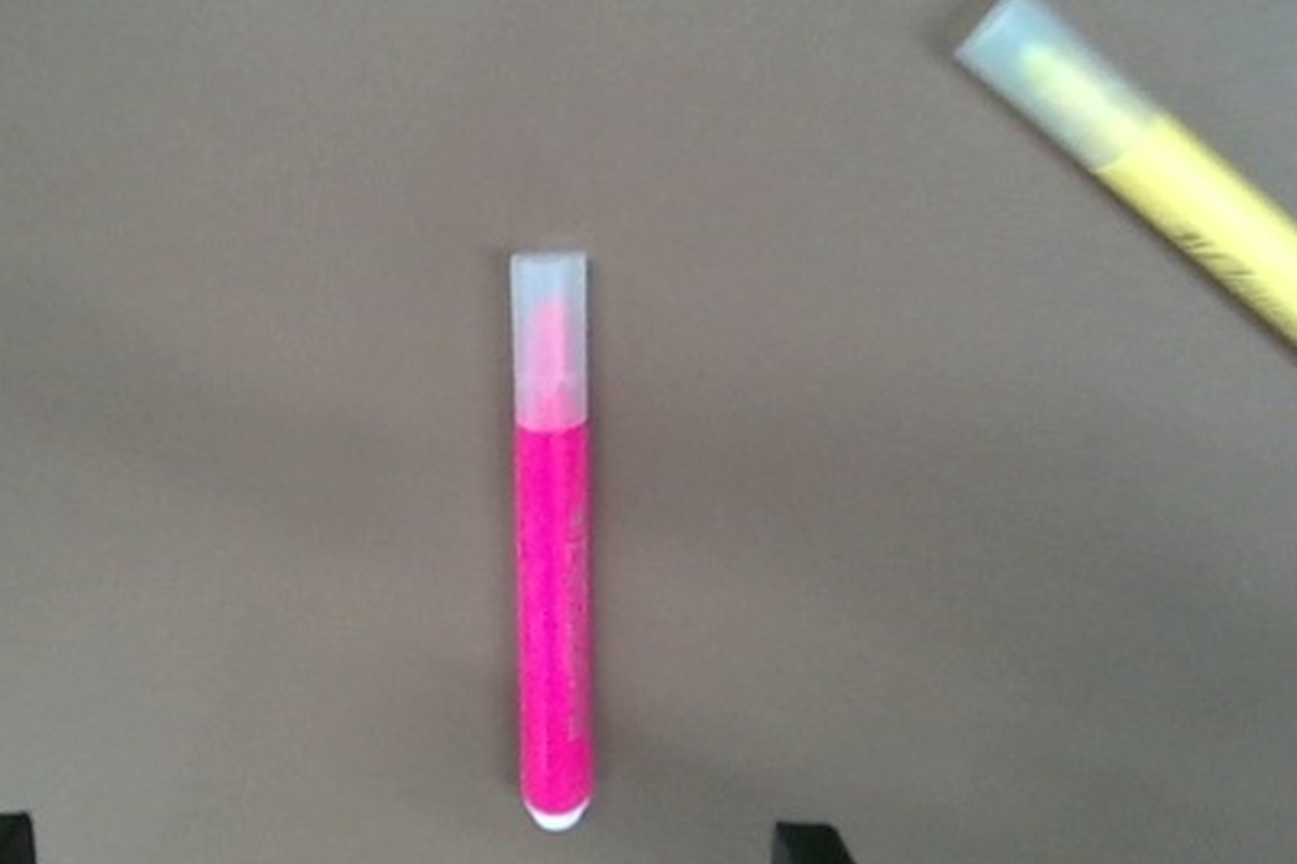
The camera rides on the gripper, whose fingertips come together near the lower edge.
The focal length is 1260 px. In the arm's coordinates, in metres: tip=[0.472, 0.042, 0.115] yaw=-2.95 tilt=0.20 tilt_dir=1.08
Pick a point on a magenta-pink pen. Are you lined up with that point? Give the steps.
Magenta-pink pen: at (551, 454)
Where the gripper would land: (511, 527)
Offset right in the image ≈ 0.010 m
Offset up in the image ≈ 0.018 m
Image right, in the arm's axes = (cos(yaw), sin(yaw)) = (cos(-2.95), sin(-2.95)) = (-0.982, -0.190)
Image up, in the arm's axes = (-sin(yaw), cos(yaw)) = (0.190, -0.982)
Move = offset right · image right + offset up · image up = 0.010 · (-0.982, -0.190) + 0.018 · (0.190, -0.982) = (-0.006, -0.020) m
New position = tip + move = (0.472, 0.042) + (-0.006, -0.020) = (0.466, 0.022) m
Distance to move = √((-0.006)² + (-0.020)²) = 0.021 m
Lined up (within 0.02 m)? 0.021 ≥ 0.02, so no
